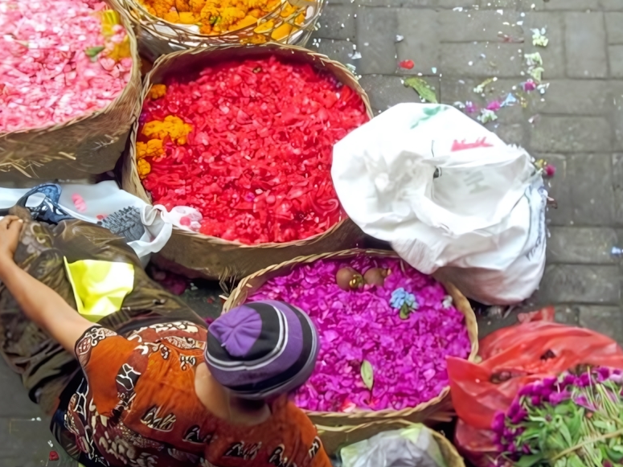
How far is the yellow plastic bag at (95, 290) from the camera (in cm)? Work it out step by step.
Endpoints: (66, 272), (134, 272)
Real size ≈ 22.3 cm
Apparent size = 134 − 66 = 68 px
Focal length ≈ 1080 px
Depth = focal length × real size / apparent size = 1080 × 22.3 / 68 = 354.2 cm
